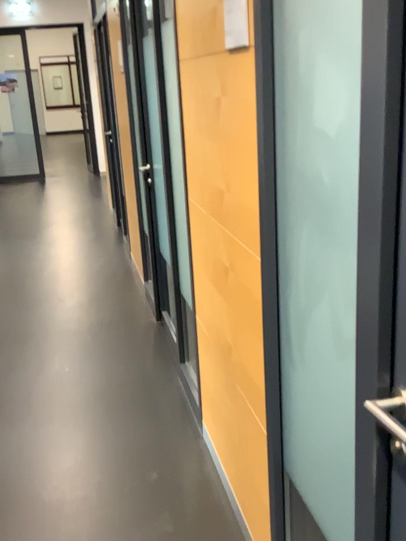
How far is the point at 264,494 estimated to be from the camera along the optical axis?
1994 mm

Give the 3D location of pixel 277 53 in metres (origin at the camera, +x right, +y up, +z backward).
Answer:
(0.15, 0.45, -1.42)

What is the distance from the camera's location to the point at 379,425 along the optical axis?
3.60ft

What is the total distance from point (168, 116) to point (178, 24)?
0.65 meters

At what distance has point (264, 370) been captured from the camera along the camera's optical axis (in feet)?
5.98

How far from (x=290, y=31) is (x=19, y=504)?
1.99 m

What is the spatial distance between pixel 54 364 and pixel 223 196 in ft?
6.88

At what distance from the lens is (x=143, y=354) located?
3859 mm

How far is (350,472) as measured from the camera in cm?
128

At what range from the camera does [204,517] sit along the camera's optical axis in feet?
7.81

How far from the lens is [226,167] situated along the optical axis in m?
1.97

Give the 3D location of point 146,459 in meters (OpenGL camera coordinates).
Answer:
(-0.23, -0.79, -2.77)

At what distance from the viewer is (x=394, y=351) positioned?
1050 mm

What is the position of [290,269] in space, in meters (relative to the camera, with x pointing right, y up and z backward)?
(0.20, 0.00, -1.56)

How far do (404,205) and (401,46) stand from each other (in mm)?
218

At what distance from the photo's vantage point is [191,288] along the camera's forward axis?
106 inches

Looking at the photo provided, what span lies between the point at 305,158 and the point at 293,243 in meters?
0.22
